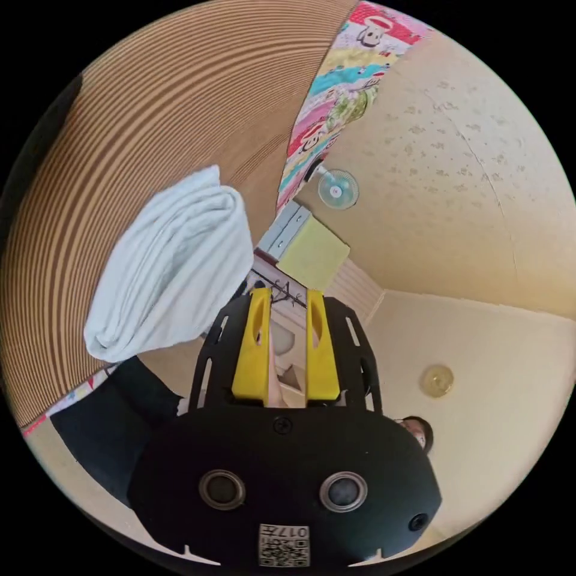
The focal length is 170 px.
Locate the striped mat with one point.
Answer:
(150, 120)

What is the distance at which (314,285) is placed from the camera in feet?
8.410
